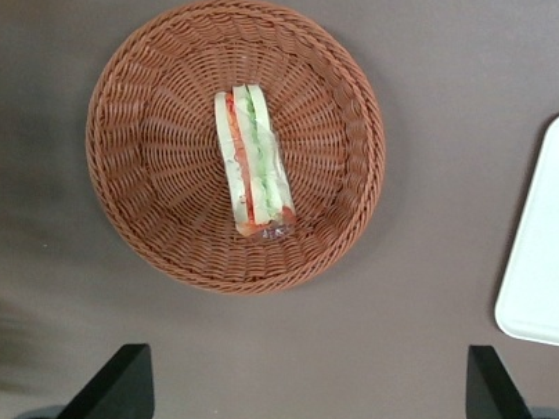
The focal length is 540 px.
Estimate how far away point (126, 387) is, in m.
0.131
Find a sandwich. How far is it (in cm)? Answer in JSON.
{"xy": [262, 202], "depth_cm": 47.3}
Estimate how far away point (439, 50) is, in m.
0.552
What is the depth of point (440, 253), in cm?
60.3
